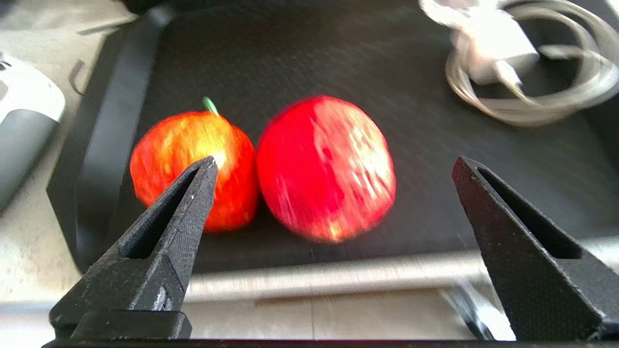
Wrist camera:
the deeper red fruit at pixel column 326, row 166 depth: 15.4 cm
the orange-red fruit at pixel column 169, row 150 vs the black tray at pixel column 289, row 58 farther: the black tray
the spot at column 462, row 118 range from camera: 23.5 cm
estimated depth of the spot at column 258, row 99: 27.7 cm
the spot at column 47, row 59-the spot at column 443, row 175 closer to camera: the spot at column 443, row 175
